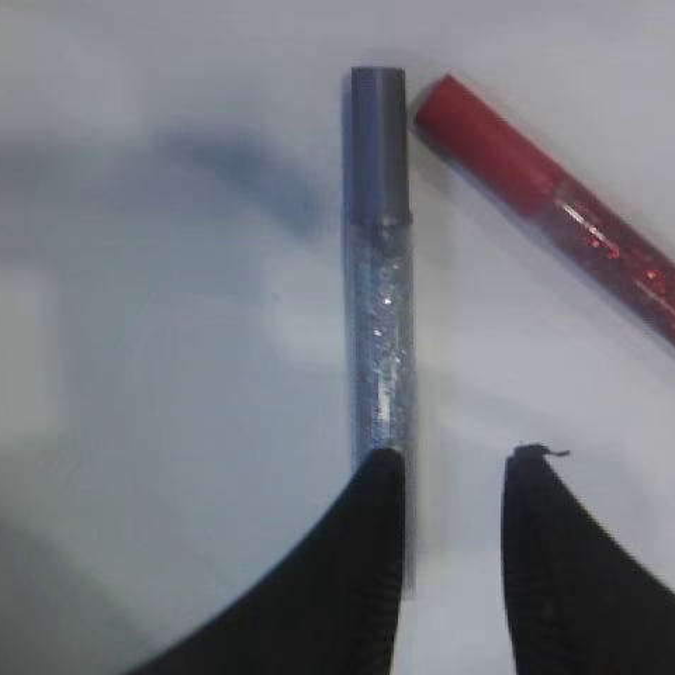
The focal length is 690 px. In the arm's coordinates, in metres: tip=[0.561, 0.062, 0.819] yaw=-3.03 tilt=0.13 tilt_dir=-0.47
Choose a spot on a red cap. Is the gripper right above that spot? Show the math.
Red cap: at (488, 146)
Going straight down, the gripper lands at: (473, 379)
Offset right in the image: about 0.002 m
Offset up in the image: about 0.057 m
Image right, in the arm's axes = (cos(yaw), sin(yaw)) = (cos(-3.03), sin(-3.03)) = (-0.994, -0.111)
Image up, in the arm's axes = (-sin(yaw), cos(yaw)) = (0.111, -0.994)
Move = offset right * image right + offset up * image up = 0.002 * (-0.994, -0.111) + 0.057 * (0.111, -0.994) = (0.004, -0.057) m
Target = tip + move = (0.561, 0.062) + (0.004, -0.057) = (0.565, 0.005) m
Distance to move = sqrt(0.004^2 + (-0.057)^2) = 0.057 m
Lined up (within 0.02 m)? 0.057 >= 0.02, so no
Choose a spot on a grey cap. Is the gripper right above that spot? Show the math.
Grey cap: at (380, 155)
Going straight down, the gripper lands at: (473, 379)
Offset right in the image: about -0.021 m
Offset up in the image: about 0.055 m
Image right, in the arm's axes = (cos(yaw), sin(yaw)) = (cos(-3.03), sin(-3.03)) = (-0.994, -0.111)
Image up, in the arm's axes = (-sin(yaw), cos(yaw)) = (0.111, -0.994)
Move = offset right * image right + offset up * image up = -0.021 * (-0.994, -0.111) + 0.055 * (0.111, -0.994) = (0.027, -0.052) m
Target = tip + move = (0.561, 0.062) + (0.027, -0.052) = (0.588, 0.010) m
Distance to move = sqrt(0.027^2 + (-0.052)^2) = 0.059 m
Lined up (within 0.02 m)? 0.059 >= 0.02, so no
